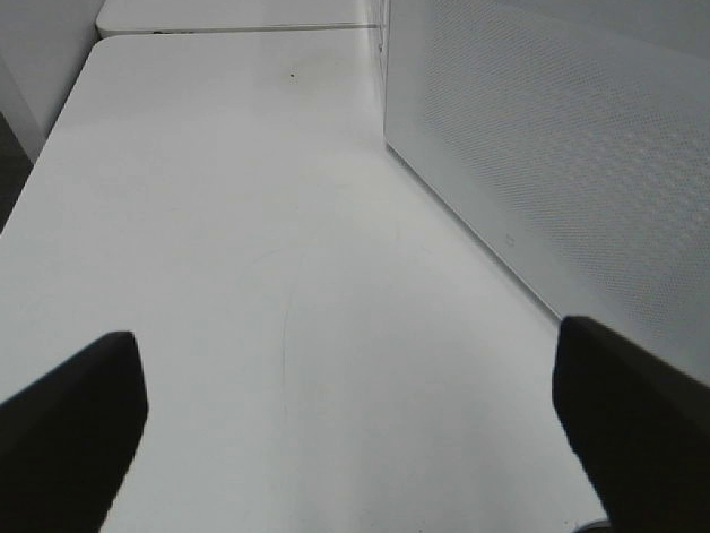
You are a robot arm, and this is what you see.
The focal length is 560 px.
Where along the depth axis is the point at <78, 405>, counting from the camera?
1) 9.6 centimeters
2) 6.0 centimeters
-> 1
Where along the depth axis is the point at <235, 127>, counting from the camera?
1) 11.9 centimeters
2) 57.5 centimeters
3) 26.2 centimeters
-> 2
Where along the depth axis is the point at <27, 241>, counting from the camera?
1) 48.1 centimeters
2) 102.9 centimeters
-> 1
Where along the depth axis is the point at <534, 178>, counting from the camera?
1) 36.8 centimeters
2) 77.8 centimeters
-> 1
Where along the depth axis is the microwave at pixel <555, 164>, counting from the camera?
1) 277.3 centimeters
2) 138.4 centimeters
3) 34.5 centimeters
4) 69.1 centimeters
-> 3
